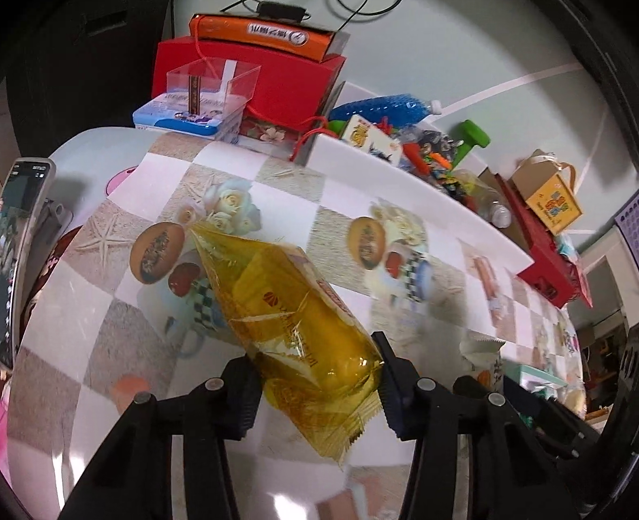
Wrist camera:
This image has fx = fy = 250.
(1) What's the depth of point (503,184) in this frame?
Solution: 18.9 inches
(2) Determine whether point (160,266) or point (445,341) is closer to the camera.
Solution: Point (160,266)
(3) Camera distance of point (440,162)?
Solution: 17.1 inches
(4) Which of these two is further from the camera: point (528,302), point (433,111)?
Solution: Point (433,111)
(5) distance camera point (189,89)
Solution: 8.7 inches
(6) Measure point (440,162) to point (433,111), straight line.
Solution: 4.2 inches
